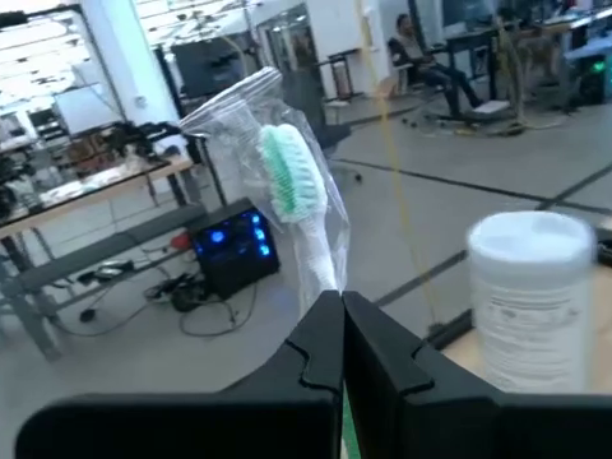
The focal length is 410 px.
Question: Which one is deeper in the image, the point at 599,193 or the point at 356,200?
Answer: The point at 356,200 lies farther out.

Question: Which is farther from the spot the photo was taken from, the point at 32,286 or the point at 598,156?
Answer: The point at 598,156, by depth.

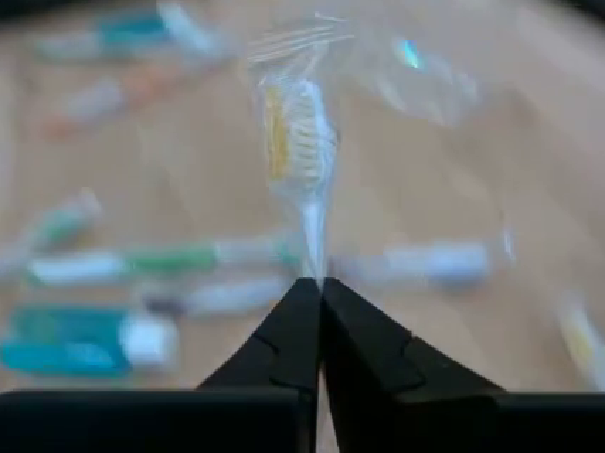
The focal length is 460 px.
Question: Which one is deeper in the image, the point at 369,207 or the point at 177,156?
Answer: The point at 177,156 lies farther out.

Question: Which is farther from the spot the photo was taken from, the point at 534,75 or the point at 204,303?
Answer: The point at 534,75, by depth.

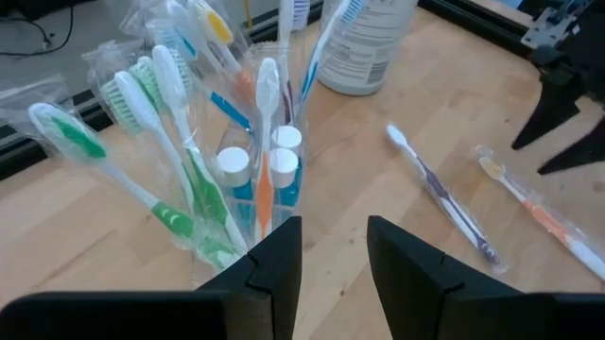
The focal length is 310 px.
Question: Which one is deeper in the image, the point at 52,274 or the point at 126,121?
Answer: The point at 52,274 lies farther out.

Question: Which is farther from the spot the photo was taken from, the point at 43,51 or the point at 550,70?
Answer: The point at 43,51, by depth.

